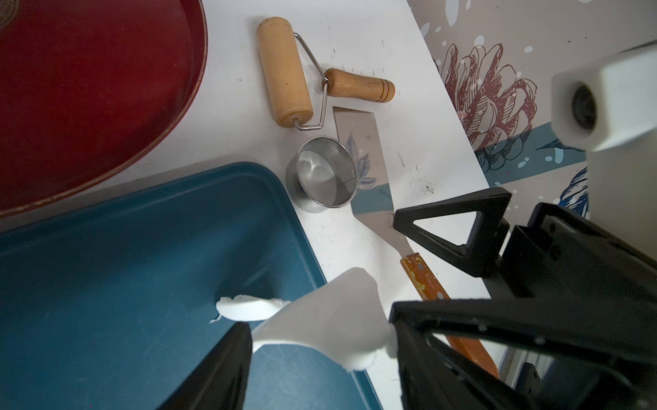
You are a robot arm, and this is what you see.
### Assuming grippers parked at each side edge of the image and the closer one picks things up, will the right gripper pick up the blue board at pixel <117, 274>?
no

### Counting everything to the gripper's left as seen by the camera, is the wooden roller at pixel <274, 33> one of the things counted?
yes

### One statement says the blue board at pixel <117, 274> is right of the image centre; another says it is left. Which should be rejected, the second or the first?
the first

